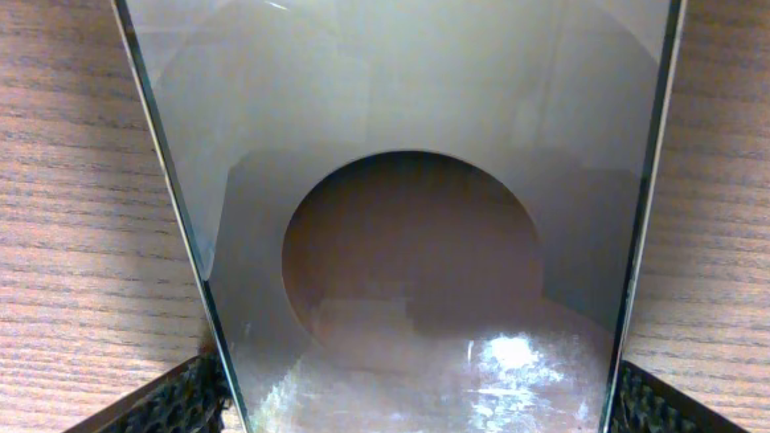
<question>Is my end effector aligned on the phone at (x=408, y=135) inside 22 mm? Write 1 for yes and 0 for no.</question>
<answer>0</answer>
